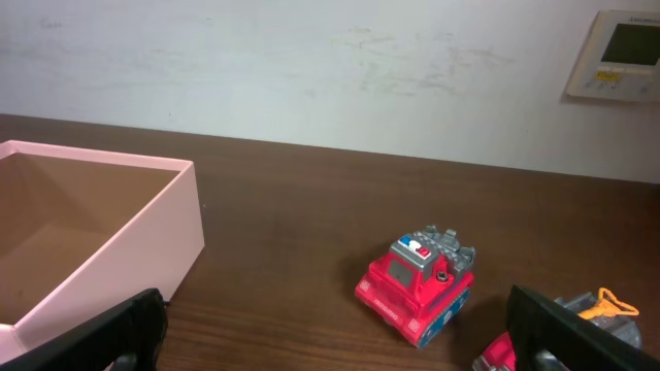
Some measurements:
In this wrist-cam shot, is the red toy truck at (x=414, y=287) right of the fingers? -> yes
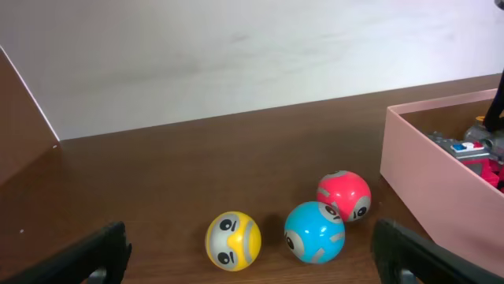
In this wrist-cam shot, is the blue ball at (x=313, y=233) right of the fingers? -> yes
